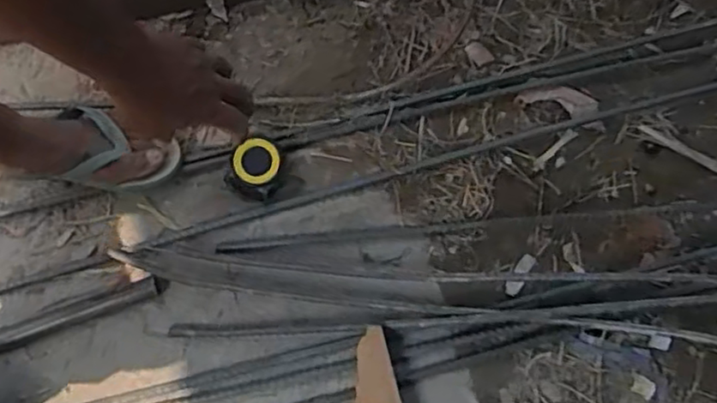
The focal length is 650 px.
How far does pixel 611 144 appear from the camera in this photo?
2.923ft

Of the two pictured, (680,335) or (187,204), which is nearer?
(680,335)

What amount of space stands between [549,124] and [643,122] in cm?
13.0

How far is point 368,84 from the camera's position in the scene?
91.4 cm

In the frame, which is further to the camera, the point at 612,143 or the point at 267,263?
the point at 612,143

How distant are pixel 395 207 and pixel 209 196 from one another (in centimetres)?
24.5

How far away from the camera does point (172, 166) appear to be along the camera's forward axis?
0.842 metres

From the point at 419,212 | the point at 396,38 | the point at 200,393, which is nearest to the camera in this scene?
the point at 200,393

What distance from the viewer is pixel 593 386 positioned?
768 mm

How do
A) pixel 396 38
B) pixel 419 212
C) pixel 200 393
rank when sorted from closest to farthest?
1. pixel 200 393
2. pixel 419 212
3. pixel 396 38

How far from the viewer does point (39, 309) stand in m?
0.808

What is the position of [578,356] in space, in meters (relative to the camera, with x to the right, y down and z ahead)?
(0.264, 0.185, 0.779)

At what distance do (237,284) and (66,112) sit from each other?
0.330 meters

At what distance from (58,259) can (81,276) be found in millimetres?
42

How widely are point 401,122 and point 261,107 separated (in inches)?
7.63

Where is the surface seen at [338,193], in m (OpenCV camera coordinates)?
(-0.026, -0.011, 0.849)

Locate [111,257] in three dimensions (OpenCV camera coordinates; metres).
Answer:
(-0.313, 0.071, 0.823)

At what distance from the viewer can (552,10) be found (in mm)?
963

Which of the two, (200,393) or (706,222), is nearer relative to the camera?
(200,393)

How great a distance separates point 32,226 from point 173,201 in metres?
0.187

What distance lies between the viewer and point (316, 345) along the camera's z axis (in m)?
0.773

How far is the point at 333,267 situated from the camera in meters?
0.801

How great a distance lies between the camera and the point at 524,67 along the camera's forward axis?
92.4 cm
